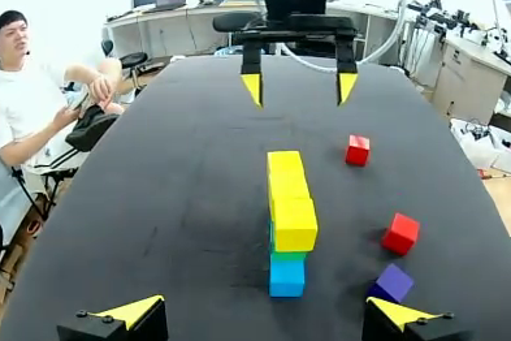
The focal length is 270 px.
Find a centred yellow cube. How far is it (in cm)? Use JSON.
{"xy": [293, 215], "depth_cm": 20.4}
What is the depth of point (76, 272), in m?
0.257
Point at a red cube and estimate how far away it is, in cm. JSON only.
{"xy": [402, 233], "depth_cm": 26.3}
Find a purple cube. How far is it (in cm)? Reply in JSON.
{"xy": [394, 285], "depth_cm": 22.4}
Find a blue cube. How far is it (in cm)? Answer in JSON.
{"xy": [286, 280], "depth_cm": 23.1}
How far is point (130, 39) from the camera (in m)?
2.446
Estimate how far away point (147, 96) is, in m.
0.544
